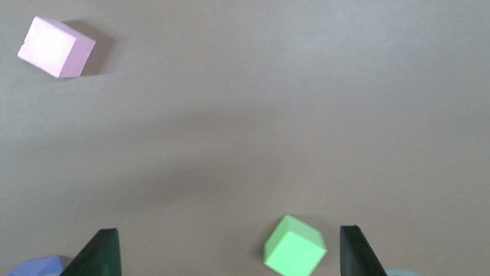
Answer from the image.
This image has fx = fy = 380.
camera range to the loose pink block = 493 mm
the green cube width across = 78 mm
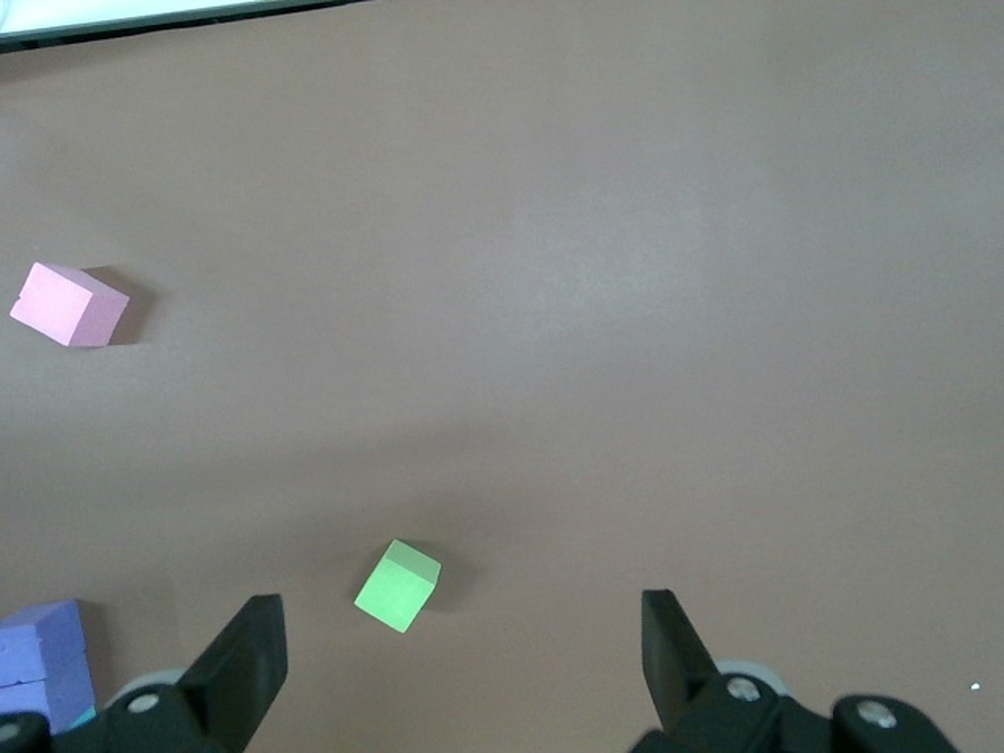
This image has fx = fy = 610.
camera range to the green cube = 611 mm
